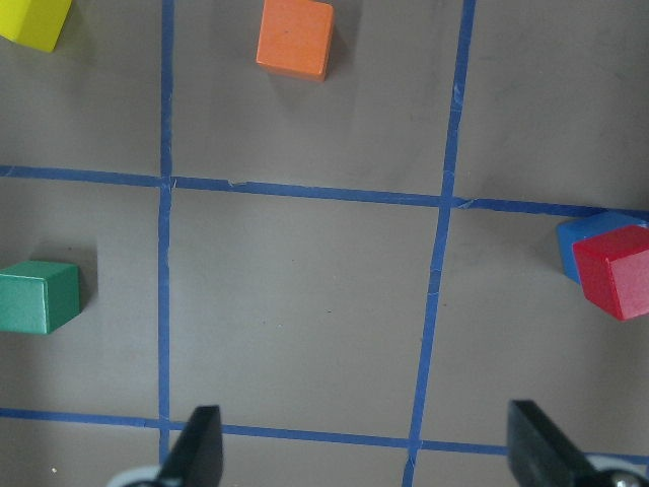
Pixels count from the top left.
1. how much sideways and how much vertical for the gripper to target the red block at pixel [614, 258]
Measure in mm. Answer in JSON. Use signs: + is right and down.
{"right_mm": 187, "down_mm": -29}
2. Sideways distance, fingertips to the blue block at pixel [575, 230]? Measure in mm. Answer in JSON. Count right as positive.
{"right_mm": 192}
3. If the gripper moves 360 millimeters in the direction it points, is it still short of the blue block at pixel [575, 230], or not? Answer in JSON.
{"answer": false}
4. Ignoring left-right and up-down, how far ahead of the fingers along the tool axis is the red block at pixel [614, 258]? Measure in mm. Answer in JSON.
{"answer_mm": 171}
